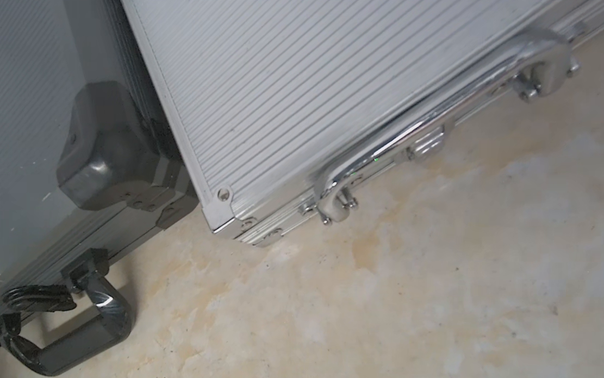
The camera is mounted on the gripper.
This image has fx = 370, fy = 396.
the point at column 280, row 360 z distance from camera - 22 cm
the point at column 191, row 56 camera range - 21 cm
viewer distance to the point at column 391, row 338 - 20 cm
